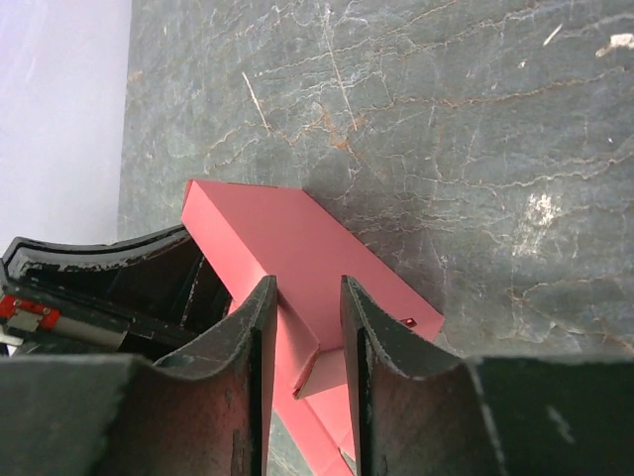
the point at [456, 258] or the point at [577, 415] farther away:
the point at [456, 258]
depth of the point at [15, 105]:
54 cm
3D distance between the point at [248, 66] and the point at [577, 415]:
32 cm
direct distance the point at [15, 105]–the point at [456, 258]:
64 cm
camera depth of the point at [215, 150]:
35 cm
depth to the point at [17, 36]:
52 cm
